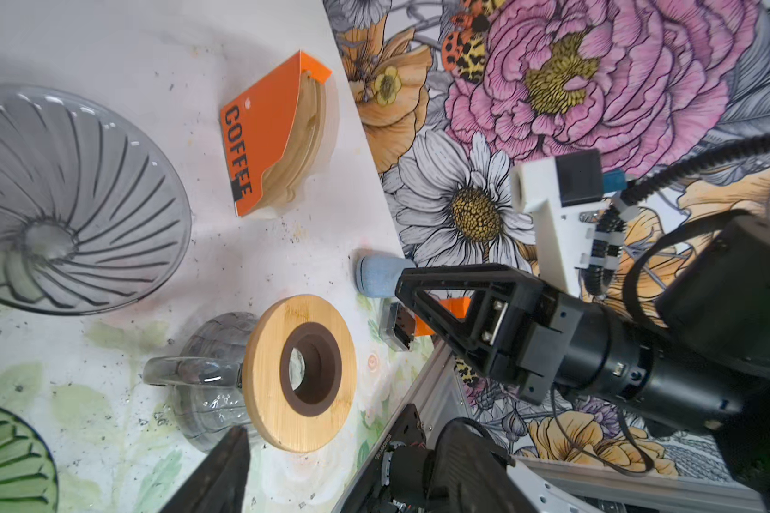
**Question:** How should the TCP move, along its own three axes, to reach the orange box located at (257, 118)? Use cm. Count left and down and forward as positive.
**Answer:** 8.5, -7.2, 27.0

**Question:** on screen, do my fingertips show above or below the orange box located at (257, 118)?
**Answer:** below

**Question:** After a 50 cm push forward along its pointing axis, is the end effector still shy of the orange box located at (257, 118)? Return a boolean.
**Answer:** false

